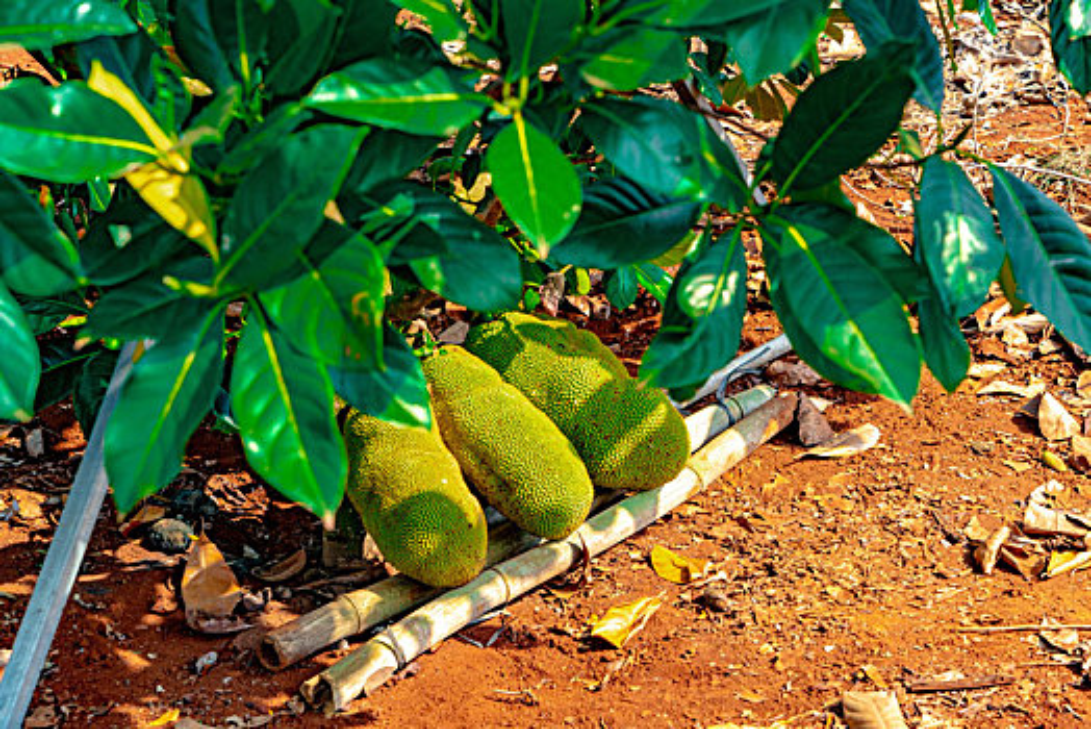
Prompt: How far is the dry fallen leaf at (x=209, y=590) from me, looking through this camera, in feet?
Response: Approximately 8.3 feet.

Prompt: For this image, is the green jackfruit at (x=588, y=398) less than 4 feet away from the camera? Write 1 for yes and 0 for no.
Response: 0

Prompt: Is the bamboo stalk at (x=417, y=594) less than 6 feet away from where the picture was taken? Write 1 for yes and 0 for no.
Response: 0

Prompt: what depth is the green leaf at (x=288, y=417) at
Give it in feet.
Response: Approximately 5.0 feet.

Prompt: Is the point at (x=531, y=480) or the point at (x=300, y=44) the nearer one?
Response: The point at (x=300, y=44).

Prompt: Now find how far the green jackfruit at (x=588, y=398) is from the dry fallen leaf at (x=209, y=590). Give it in feet.
Response: Approximately 2.1 feet.

